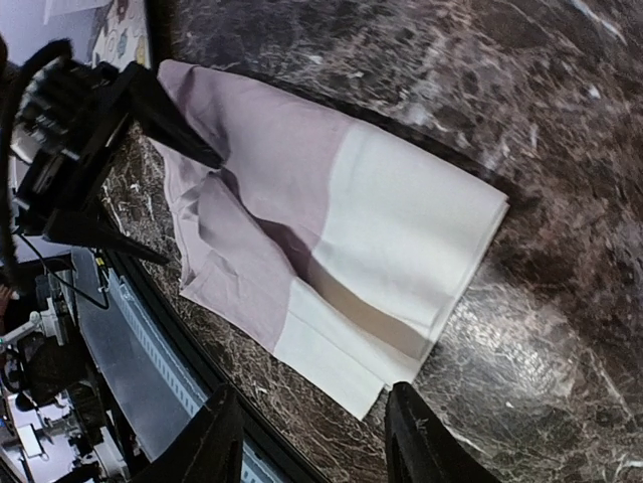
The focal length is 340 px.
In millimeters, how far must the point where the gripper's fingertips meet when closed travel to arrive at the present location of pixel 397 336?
81

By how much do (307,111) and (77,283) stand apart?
82.3cm

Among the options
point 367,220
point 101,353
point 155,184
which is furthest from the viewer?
point 101,353

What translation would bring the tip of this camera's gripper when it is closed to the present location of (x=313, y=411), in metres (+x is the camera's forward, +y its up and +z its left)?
(0.121, -0.063, -0.001)

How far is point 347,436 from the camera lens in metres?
0.199

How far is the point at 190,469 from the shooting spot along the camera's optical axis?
0.175 feet

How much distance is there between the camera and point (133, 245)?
0.624 feet

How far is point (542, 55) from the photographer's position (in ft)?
0.328

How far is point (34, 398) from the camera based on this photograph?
145.4cm

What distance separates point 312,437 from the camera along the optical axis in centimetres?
22.1

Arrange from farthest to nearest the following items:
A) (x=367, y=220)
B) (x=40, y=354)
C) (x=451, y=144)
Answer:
1. (x=40, y=354)
2. (x=367, y=220)
3. (x=451, y=144)

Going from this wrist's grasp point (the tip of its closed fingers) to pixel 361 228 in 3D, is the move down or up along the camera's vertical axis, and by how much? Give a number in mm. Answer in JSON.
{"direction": "up", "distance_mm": 58}

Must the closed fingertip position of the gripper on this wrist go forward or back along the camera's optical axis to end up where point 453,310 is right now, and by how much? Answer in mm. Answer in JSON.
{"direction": "forward", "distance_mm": 50}

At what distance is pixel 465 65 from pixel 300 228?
0.389ft

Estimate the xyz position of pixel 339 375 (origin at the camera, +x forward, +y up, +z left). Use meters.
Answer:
(0.191, -0.078, -0.016)

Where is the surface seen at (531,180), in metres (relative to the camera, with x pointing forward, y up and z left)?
(0.114, 0.024, -0.085)

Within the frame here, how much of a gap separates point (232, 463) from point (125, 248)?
153mm

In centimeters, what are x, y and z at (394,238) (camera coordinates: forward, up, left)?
(15.5, 0.1, -3.8)

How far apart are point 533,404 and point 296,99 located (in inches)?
7.61

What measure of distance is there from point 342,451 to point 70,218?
22.4 cm

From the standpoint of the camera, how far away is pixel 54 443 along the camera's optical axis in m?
2.140

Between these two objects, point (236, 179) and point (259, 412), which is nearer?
point (236, 179)

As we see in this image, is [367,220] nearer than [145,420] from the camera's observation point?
Yes

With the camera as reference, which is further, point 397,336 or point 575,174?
point 397,336

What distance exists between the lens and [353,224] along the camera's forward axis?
0.167 metres

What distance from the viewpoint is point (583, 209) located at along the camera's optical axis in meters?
0.101

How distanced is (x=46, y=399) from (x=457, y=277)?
2347 mm
